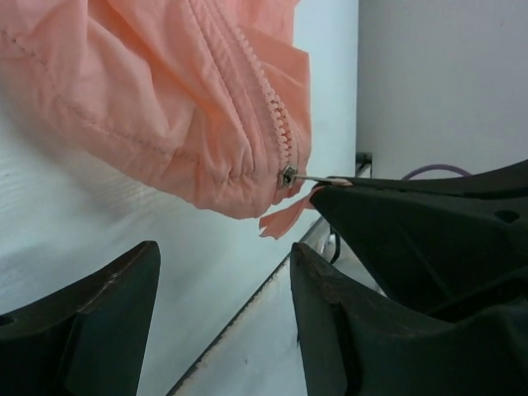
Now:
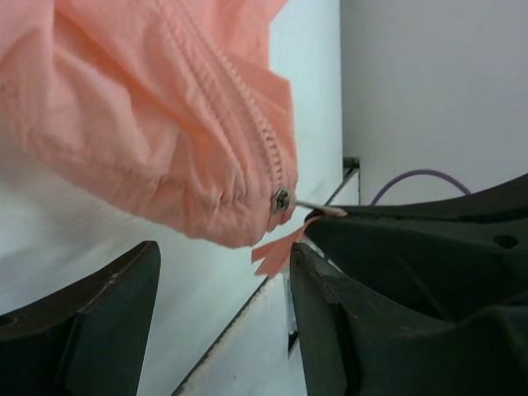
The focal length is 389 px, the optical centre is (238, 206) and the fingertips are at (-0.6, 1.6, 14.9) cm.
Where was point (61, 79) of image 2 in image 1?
[90, 48]
